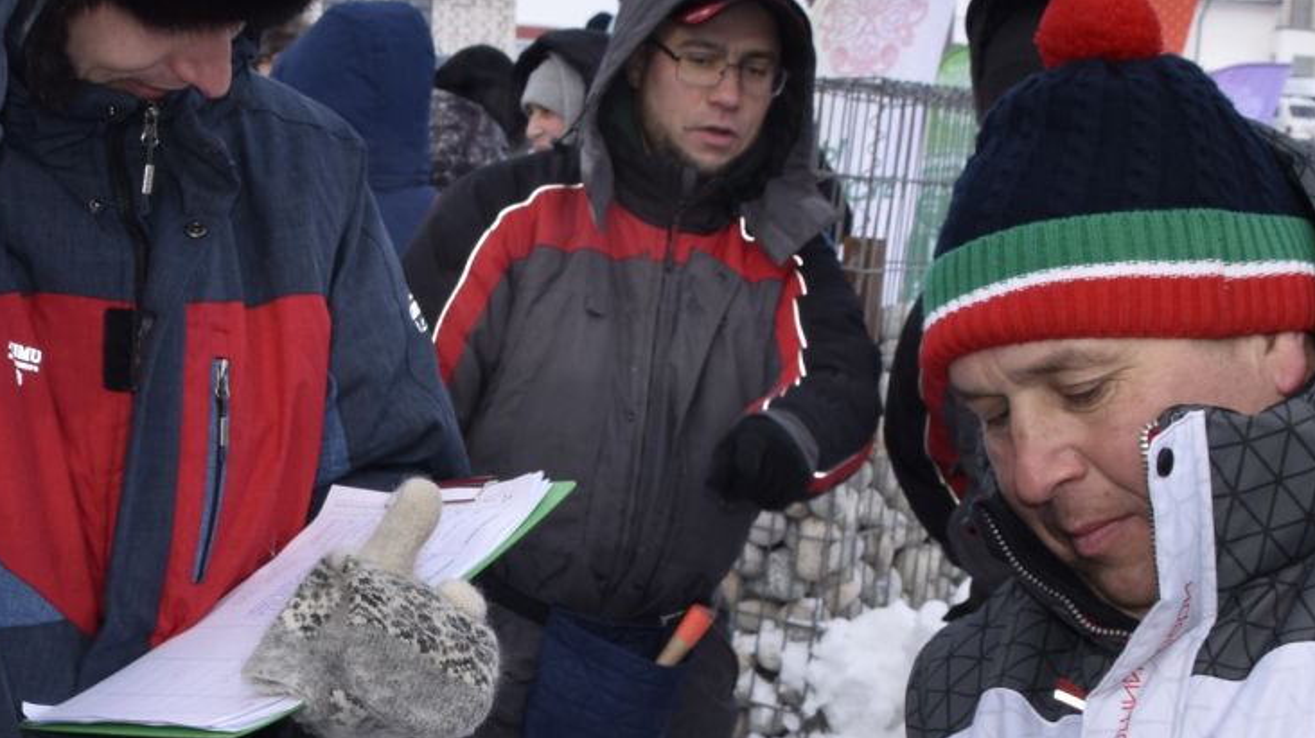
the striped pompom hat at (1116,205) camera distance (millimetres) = 1388
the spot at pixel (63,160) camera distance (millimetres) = 1731
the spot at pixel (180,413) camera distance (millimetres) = 1749
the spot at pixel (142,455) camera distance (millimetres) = 1741
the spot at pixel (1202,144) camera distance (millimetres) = 1388
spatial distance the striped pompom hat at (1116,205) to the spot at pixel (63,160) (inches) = 27
